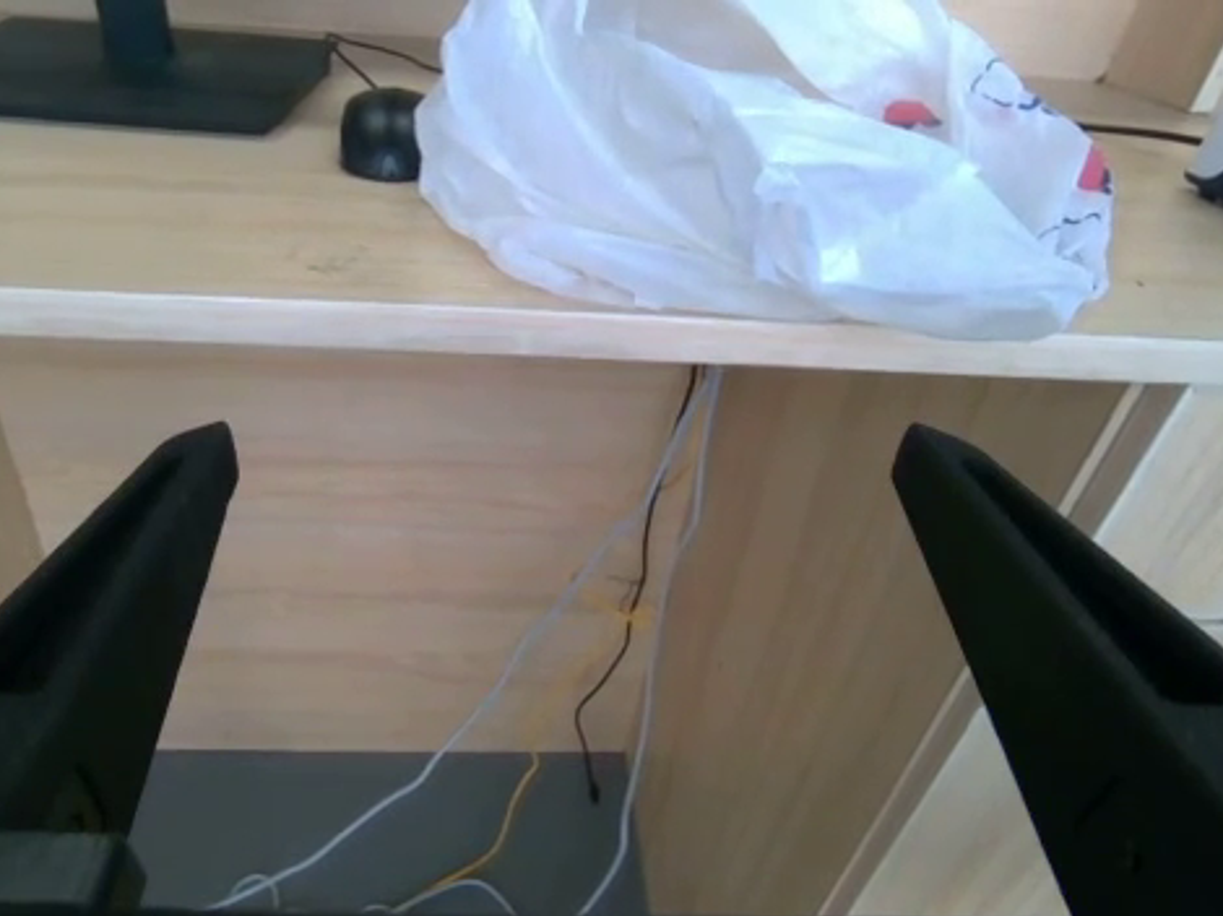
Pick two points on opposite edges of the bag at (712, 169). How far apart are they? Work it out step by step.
Physical size ≈ 30.2 cm
Endpoints: (422, 169), (1104, 169)
Size in the image = 1104 − 422 = 682 px
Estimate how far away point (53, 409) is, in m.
0.853
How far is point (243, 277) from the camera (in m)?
0.325
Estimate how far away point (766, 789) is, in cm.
72.0
